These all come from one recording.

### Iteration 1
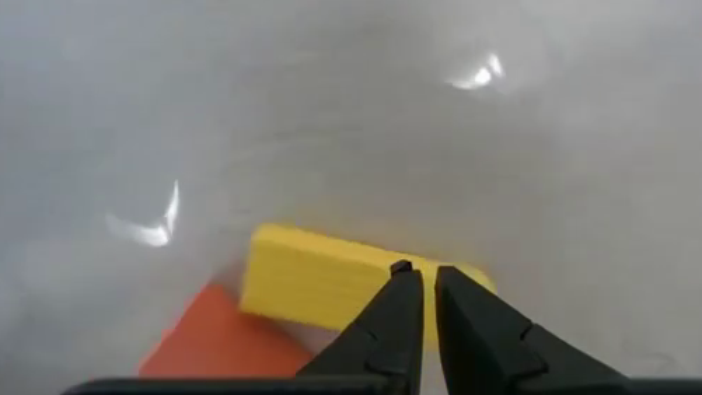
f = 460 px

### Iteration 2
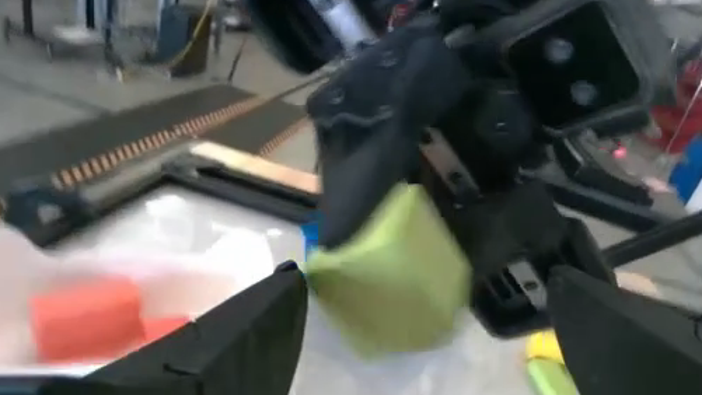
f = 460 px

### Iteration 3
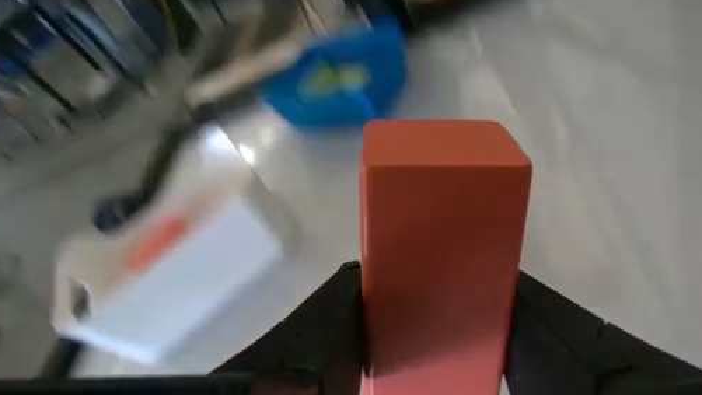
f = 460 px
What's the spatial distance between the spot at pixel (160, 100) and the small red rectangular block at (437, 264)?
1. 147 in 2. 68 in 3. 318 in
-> 1
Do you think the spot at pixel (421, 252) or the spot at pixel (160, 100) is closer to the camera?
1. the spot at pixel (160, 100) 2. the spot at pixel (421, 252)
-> 2
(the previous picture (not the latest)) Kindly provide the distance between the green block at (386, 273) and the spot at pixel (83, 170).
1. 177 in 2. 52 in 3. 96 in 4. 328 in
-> 3
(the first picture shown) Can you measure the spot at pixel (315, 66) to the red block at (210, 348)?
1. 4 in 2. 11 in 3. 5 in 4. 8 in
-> 1
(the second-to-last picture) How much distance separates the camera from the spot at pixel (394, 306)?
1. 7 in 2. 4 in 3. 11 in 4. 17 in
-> 2
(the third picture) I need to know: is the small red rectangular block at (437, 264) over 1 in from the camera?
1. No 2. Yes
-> 2
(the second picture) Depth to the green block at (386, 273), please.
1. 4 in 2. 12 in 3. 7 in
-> 1
